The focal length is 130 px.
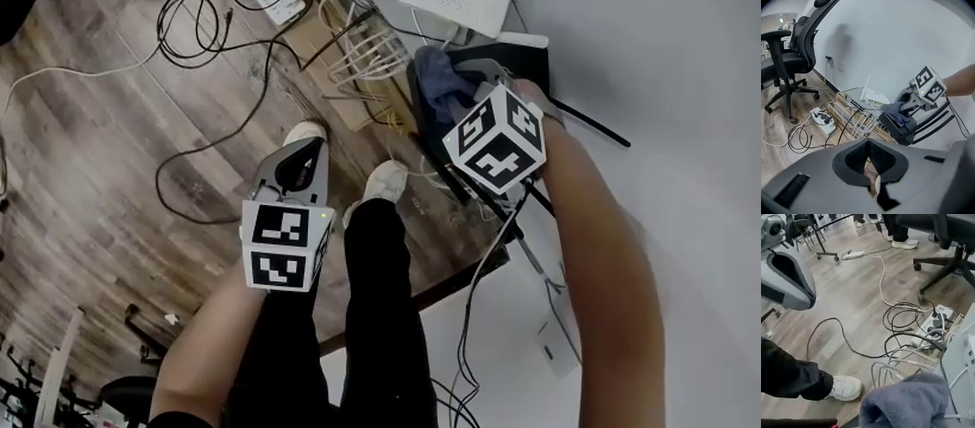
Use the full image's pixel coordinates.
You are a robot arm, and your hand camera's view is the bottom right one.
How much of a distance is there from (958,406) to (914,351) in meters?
0.358

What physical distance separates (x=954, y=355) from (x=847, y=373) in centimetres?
58.1

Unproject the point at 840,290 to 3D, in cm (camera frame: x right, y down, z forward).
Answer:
(-22.5, -24.9, 111.3)

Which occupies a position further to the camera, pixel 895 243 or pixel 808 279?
pixel 895 243

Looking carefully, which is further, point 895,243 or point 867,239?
point 867,239

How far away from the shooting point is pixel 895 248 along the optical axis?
136.9 centimetres

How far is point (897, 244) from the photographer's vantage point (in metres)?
1.337

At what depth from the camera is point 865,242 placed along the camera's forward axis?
1684 millimetres

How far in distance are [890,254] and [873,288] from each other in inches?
21.95

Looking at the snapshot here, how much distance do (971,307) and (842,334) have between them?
703 mm

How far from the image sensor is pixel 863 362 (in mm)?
645

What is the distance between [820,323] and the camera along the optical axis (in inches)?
37.09

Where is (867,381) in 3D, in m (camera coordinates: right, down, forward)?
(-0.015, 0.280, 0.575)

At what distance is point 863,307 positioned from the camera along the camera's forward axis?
2.923 feet

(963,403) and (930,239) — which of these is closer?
(963,403)

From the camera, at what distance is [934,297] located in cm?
74.3

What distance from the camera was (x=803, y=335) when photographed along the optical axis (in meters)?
0.937
